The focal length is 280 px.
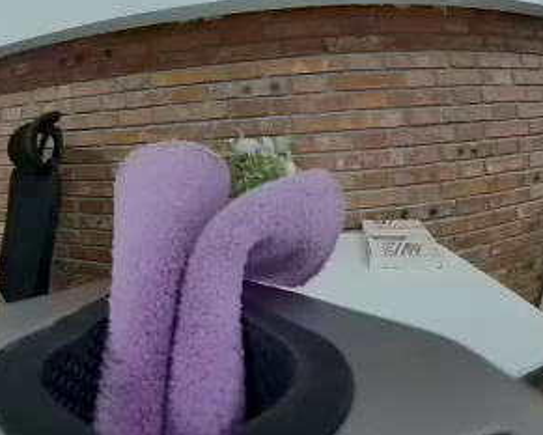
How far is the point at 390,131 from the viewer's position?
867 mm

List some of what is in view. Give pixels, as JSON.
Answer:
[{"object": "folded purple cloth", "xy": [174, 275]}]

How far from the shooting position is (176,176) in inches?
3.62

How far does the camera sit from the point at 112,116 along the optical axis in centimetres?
76.3

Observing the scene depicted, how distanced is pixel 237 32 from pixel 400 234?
0.736 m

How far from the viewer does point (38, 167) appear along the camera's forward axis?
0.505 metres

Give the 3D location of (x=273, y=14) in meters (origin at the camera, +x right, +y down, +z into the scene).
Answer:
(0.044, -0.605, 0.731)

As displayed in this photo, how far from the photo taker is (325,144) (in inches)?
33.69

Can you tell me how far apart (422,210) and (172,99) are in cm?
87.3

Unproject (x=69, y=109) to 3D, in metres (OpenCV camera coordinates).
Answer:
(-0.675, -0.346, 0.737)

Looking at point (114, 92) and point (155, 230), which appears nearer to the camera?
point (155, 230)

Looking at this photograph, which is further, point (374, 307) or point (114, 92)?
point (114, 92)

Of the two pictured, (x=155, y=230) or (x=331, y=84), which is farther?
(x=331, y=84)

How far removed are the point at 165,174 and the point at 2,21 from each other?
3.576 feet

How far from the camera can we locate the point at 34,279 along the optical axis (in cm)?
50.1

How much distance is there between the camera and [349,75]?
0.809 meters

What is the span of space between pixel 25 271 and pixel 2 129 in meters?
0.666

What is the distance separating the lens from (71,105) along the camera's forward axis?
0.734 meters
